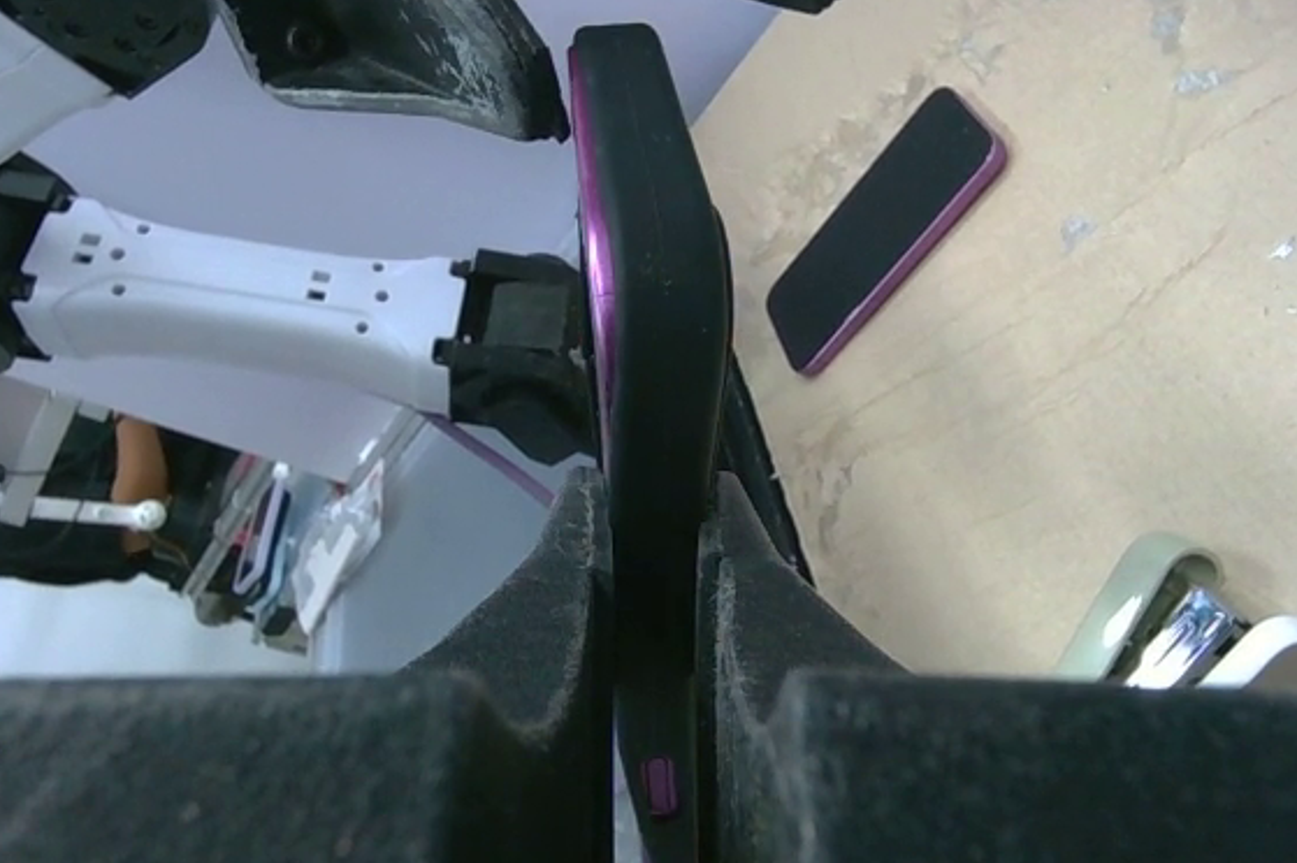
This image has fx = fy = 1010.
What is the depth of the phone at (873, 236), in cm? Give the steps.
Physical size ≈ 14.3 cm
Endpoints: (782, 341), (978, 118)
Size in the image = √((978 − 782)² + (341 − 118)²) = 297 px
Depth = focal length × physical size ÷ size in the image = 1010 × 14.3 ÷ 297 = 48.6 cm
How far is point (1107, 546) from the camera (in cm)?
33.9
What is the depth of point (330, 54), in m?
0.183
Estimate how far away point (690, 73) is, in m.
0.723
